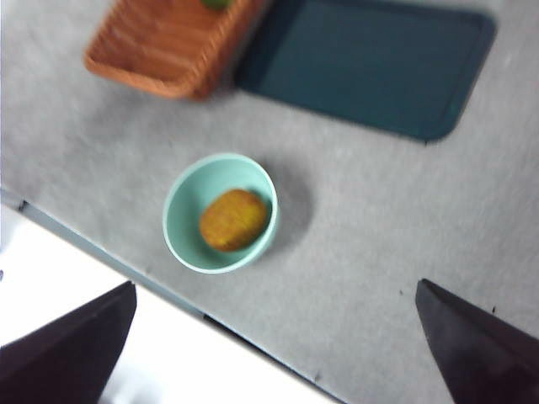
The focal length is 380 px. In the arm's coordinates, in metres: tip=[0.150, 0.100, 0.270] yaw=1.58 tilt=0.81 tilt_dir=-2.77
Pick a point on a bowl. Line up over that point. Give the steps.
Bowl: at (216, 174)
Going straight down, the gripper lands at: (372, 331)
Gap right in the image: about -0.146 m
Gap up in the image: about 0.156 m
Image right, in the arm's axes = (cos(yaw), sin(yaw)) = (cos(1.58), sin(1.58)) = (-0.009, 1.000)
Image up, in the arm's axes = (-sin(yaw), cos(yaw)) = (-1.000, -0.009)
Move = gap right * image right + gap up * image up = -0.146 * (-0.009, 1.000) + 0.156 * (-1.000, -0.009) = (-0.155, -0.147) m
New position = tip + move = (0.150, 0.100) + (-0.155, -0.147) = (-0.005, -0.047) m
Distance to move = sqrt((-0.155)^2 + (-0.147)^2) = 0.214 m
Lined up to begin with (within 0.02 m)? 0.214 >= 0.02, so no
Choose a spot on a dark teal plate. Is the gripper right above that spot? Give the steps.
Dark teal plate: at (384, 65)
Going straight down, the gripper lands at: (372, 331)
Gap right in the image: about 0.037 m
Gap up in the image: about 0.276 m
Image right, in the arm's axes = (cos(yaw), sin(yaw)) = (cos(1.58), sin(1.58)) = (-0.009, 1.000)
Image up, in the arm's axes = (-sin(yaw), cos(yaw)) = (-1.000, -0.009)
Move = gap right * image right + gap up * image up = 0.037 * (-0.009, 1.000) + 0.276 * (-1.000, -0.009) = (-0.276, 0.035) m
New position = tip + move = (0.150, 0.100) + (-0.276, 0.035) = (-0.126, 0.135) m
Distance to move = sqrt((-0.276)^2 + 0.035^2) = 0.278 m
Lined up (within 0.02 m)? 0.278 >= 0.02, so no
